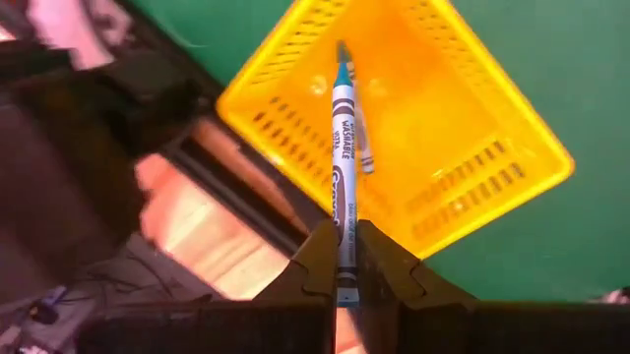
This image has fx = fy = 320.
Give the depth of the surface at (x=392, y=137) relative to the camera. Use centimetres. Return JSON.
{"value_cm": 22.6}
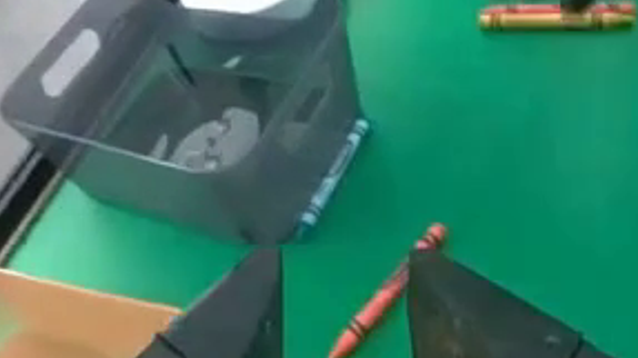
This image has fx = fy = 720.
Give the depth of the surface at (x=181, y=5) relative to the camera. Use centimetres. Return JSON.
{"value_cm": 54.6}
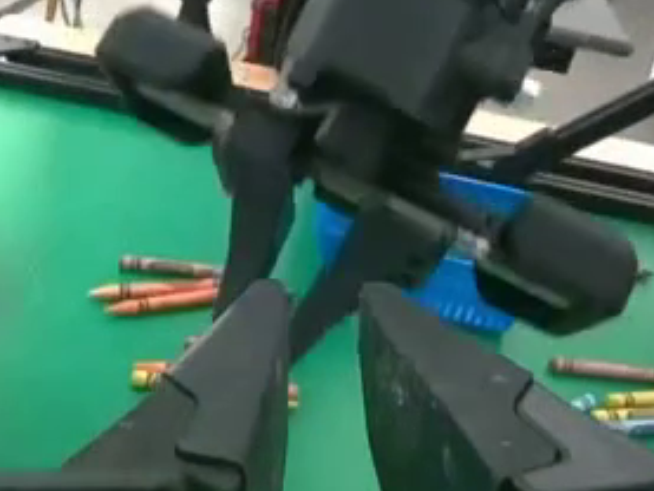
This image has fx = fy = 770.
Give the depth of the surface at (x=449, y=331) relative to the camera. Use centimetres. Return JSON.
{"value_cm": 9.1}
